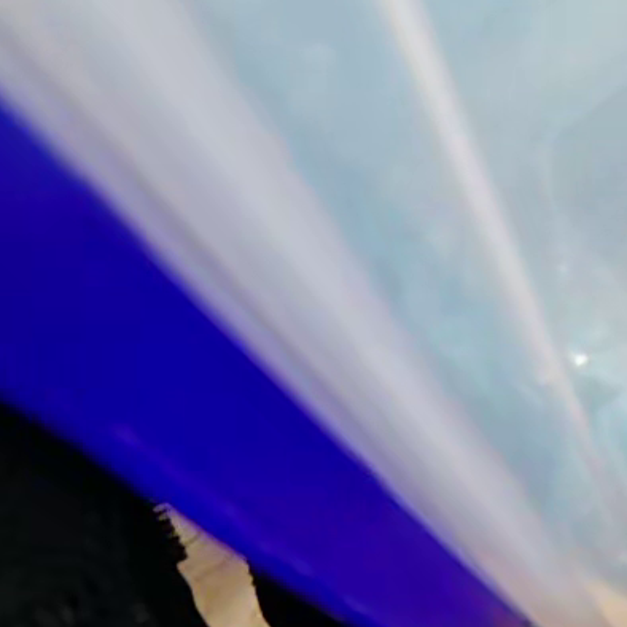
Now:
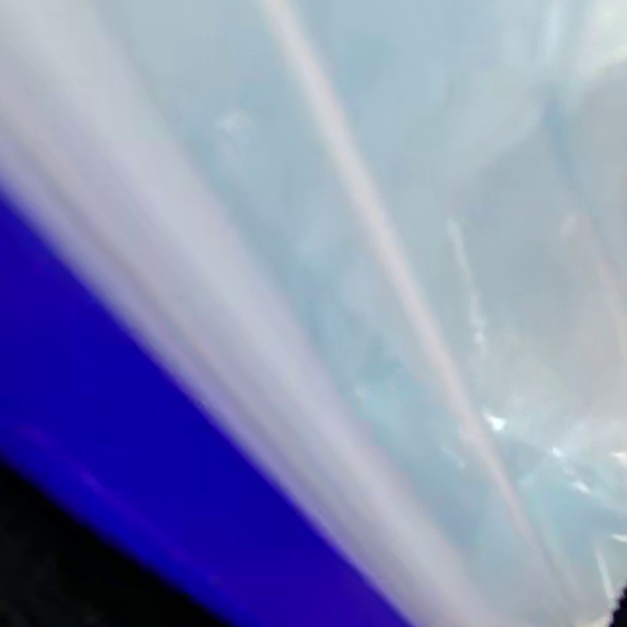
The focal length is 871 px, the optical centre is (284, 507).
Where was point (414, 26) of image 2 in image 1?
out of view
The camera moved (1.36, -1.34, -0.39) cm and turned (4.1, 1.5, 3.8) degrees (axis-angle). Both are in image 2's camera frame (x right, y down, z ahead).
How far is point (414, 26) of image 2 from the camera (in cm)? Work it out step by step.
Match in image 1: out of view, so can't triangulate
Estimated depth ~ 13.3 cm
